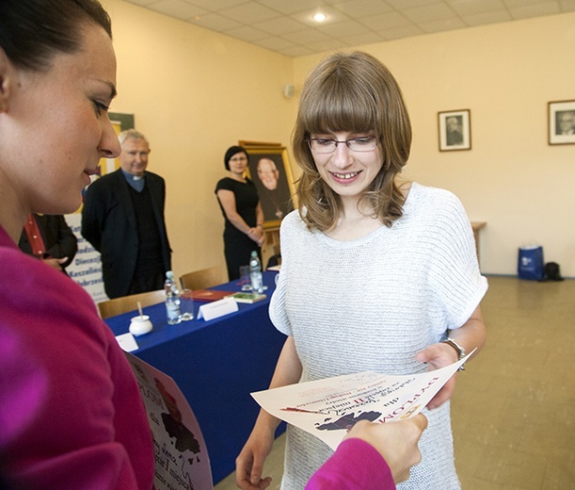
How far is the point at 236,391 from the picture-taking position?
2.47 metres

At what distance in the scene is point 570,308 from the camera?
477 cm

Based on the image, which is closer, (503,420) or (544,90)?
(503,420)

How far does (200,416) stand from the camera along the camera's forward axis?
2250mm

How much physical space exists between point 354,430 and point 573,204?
6.28 metres

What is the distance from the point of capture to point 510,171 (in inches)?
240

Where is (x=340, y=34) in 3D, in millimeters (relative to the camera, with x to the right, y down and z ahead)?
(669, -2672, 6094)

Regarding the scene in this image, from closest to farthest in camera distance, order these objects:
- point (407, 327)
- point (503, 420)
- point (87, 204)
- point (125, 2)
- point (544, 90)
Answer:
point (407, 327) → point (503, 420) → point (87, 204) → point (125, 2) → point (544, 90)

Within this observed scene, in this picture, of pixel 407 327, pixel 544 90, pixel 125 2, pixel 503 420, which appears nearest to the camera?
pixel 407 327

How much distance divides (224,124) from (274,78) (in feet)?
4.71

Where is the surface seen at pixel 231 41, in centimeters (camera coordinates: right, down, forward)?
(-69, -251, 593)

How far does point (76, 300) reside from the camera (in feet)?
1.34

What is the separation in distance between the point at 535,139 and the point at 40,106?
6.46 meters

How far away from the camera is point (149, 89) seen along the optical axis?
4859mm

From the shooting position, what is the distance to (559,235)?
5.95 meters

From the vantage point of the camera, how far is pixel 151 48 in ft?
16.0

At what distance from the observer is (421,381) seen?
2.47 feet

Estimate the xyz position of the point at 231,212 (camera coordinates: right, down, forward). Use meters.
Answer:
(-0.56, -0.32, 4.72)

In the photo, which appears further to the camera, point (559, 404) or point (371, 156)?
point (559, 404)

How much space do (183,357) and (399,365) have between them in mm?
1410

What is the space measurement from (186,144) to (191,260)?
130 centimetres

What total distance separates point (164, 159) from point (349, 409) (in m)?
4.69

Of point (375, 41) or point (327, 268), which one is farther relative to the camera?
point (375, 41)
